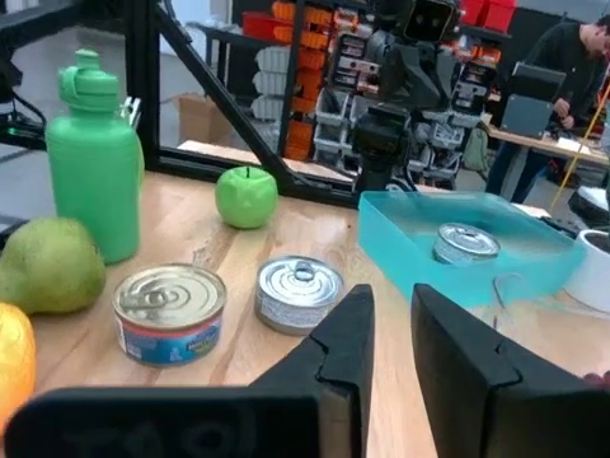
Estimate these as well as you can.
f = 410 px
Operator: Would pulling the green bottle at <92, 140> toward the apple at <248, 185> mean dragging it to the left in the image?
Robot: No.
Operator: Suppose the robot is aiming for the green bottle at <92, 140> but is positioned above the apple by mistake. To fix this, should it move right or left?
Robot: Left.
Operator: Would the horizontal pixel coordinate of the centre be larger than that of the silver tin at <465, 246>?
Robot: No.
